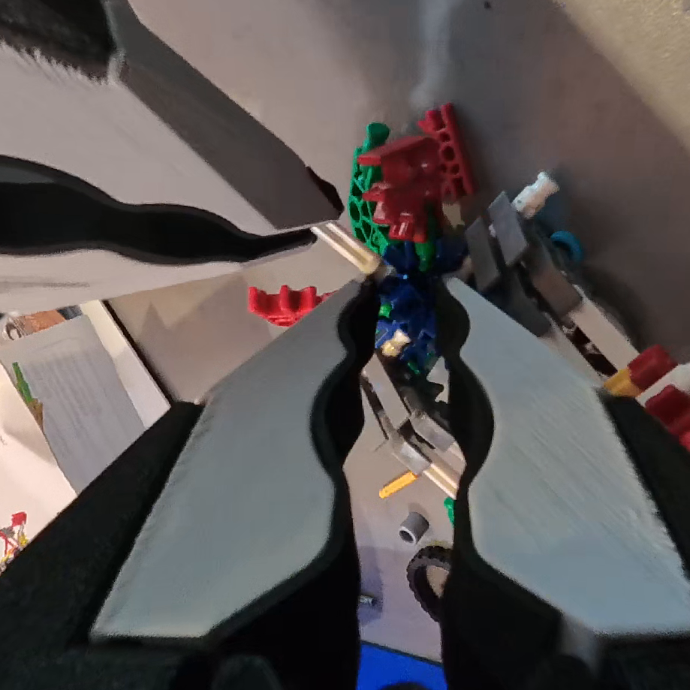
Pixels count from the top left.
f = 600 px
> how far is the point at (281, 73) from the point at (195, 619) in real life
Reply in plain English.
I'd say 154 millimetres.
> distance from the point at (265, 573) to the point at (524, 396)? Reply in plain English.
Somewhere around 47 millimetres.
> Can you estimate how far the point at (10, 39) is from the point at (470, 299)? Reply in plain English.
81 millimetres or so.
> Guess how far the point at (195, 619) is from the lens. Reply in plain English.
It's 66 millimetres away.
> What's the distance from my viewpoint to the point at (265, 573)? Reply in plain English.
Roughly 70 millimetres from the viewpoint.
